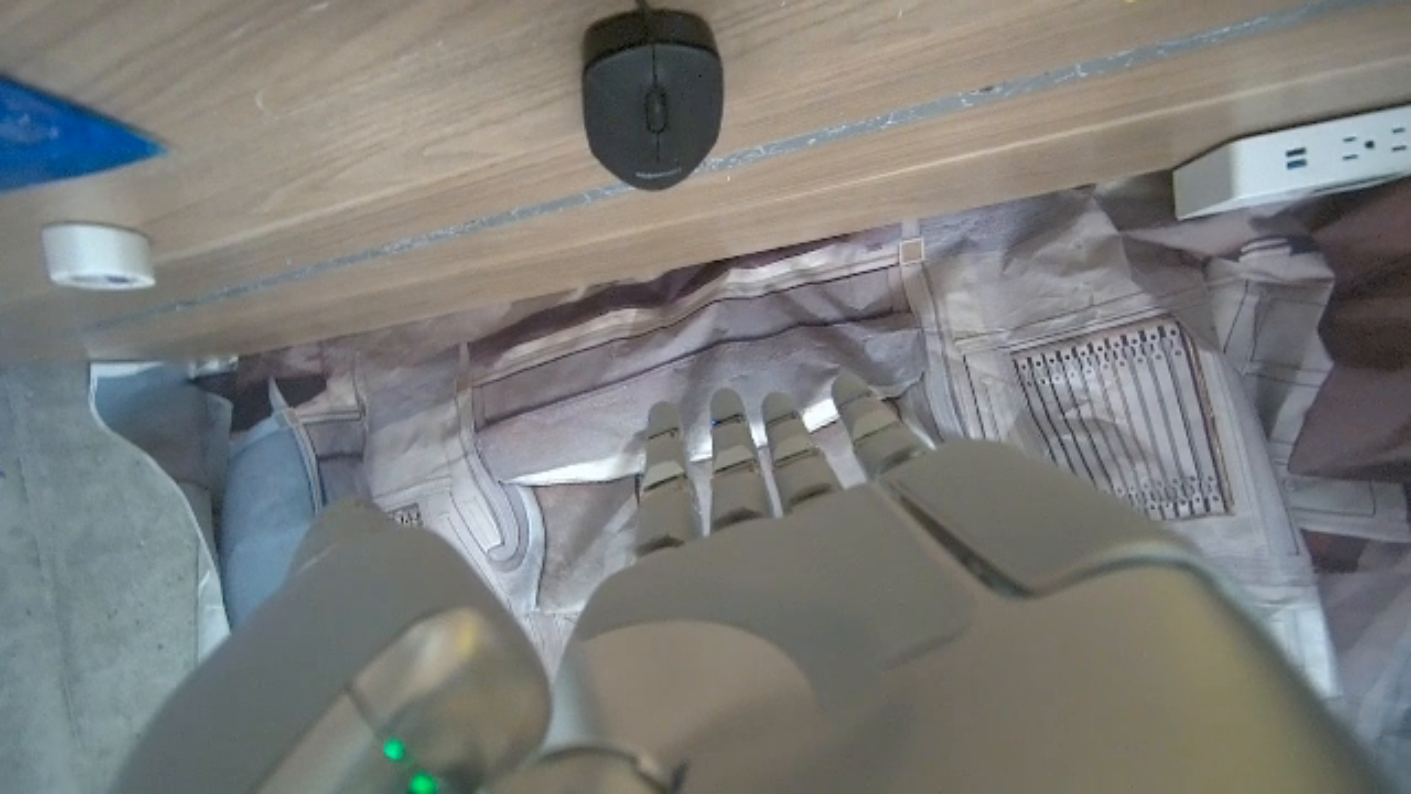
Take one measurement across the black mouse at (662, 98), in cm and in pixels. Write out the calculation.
Physical size ≈ 5.6 cm
Opposite edges: (583, 98), (722, 98)
Apparent size = 722 - 583 = 139 px
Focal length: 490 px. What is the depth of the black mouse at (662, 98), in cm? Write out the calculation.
Depth = focal length · physical size / apparent size = 490 · 5.6 / 139 = 19.7 cm
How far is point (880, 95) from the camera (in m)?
0.263
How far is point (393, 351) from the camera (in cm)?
70.5
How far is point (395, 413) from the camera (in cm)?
68.2
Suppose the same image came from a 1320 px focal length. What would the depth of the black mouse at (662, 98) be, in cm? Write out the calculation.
Depth = focal length · physical size / apparent size = 1320 · 5.6 / 139 = 53.2 cm
